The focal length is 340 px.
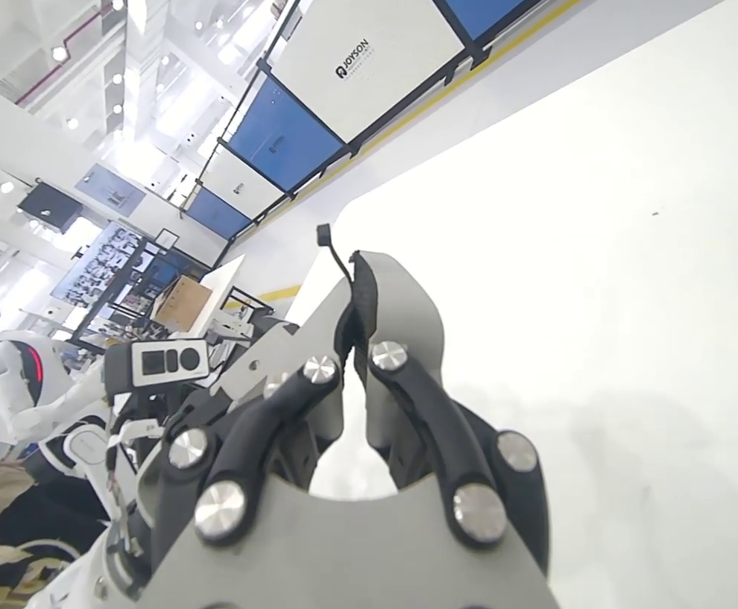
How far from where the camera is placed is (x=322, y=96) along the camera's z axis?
99.82 inches

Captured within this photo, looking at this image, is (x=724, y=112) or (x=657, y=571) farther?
(x=724, y=112)

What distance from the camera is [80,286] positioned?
349.7cm

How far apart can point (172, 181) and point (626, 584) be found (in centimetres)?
589.0

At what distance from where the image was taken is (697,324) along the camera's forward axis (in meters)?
0.19

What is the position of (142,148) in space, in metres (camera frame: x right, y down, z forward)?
(-3.239, -2.264, 4.688)

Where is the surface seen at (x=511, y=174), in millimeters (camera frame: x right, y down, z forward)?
(164, -151, 361)

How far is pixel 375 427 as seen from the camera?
97 millimetres

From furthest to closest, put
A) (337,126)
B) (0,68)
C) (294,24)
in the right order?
(0,68) → (337,126) → (294,24)

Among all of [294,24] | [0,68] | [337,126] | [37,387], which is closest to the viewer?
[37,387]

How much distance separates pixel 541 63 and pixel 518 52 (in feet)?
1.00

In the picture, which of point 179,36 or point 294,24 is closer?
point 294,24

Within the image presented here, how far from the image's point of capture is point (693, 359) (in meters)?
0.18

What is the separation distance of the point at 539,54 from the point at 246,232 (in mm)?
4230

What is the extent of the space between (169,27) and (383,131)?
12.151 ft

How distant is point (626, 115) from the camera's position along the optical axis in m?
0.28

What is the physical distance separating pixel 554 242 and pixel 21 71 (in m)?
5.61

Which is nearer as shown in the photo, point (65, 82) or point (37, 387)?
point (37, 387)

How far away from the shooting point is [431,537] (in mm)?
58

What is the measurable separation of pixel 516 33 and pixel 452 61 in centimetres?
40.6

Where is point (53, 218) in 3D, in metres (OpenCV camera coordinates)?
(-3.389, -0.957, 3.631)

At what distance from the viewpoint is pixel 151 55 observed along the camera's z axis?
4201 millimetres

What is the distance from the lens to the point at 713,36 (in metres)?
0.25
